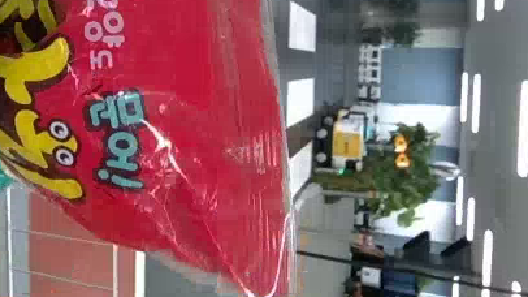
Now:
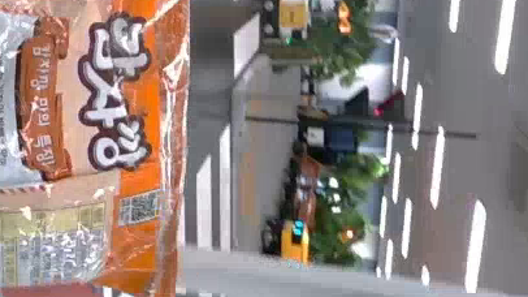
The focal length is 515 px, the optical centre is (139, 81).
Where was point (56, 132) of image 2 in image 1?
out of view
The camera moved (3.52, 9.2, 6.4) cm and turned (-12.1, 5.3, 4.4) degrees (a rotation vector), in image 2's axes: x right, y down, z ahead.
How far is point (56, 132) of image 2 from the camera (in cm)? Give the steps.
Same point in image 1: out of view, so can't triangulate
Depth ≈ 16.8 cm
